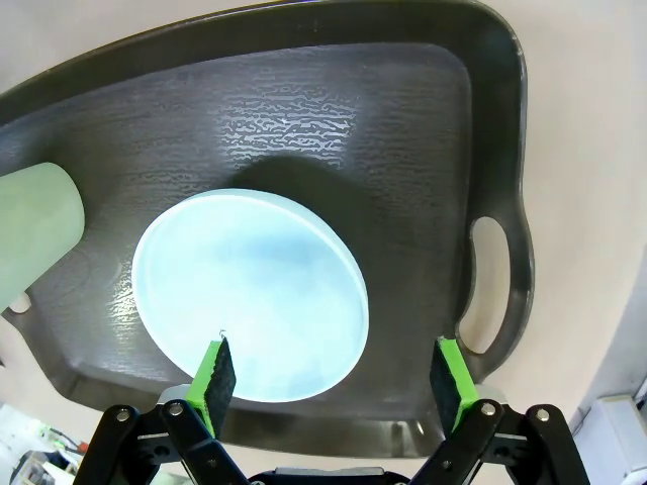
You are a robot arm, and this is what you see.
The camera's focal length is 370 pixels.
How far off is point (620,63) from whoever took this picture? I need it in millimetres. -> 131 mm
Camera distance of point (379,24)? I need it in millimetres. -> 135 mm
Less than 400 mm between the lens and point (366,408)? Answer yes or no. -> Yes
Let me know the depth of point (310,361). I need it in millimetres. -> 166 mm
